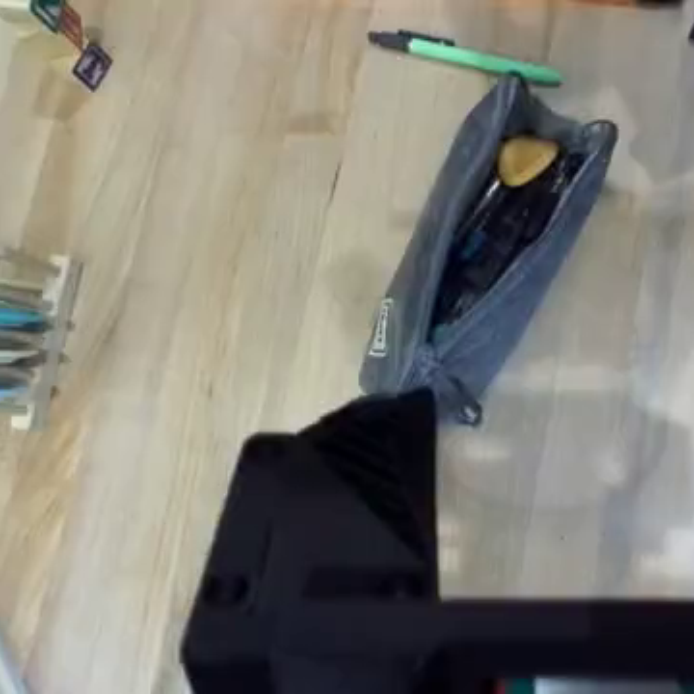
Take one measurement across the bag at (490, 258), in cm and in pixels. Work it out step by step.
True size: about 8.6 cm
Edge pixels: (418, 223), (548, 286)
Size in pixels = sqrt((548 - 418)^2 + (286 - 223)^2) = 144 px
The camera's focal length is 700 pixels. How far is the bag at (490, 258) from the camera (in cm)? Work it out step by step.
Distance = focal length * true size / size in pixels = 700 * 8.6 / 144 = 41.8 cm
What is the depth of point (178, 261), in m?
0.514
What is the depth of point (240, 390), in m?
0.497
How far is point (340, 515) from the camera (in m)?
0.113
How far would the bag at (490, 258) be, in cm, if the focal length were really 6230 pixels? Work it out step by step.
Distance = focal length * true size / size in pixels = 6230 * 8.6 / 144 = 372.1 cm
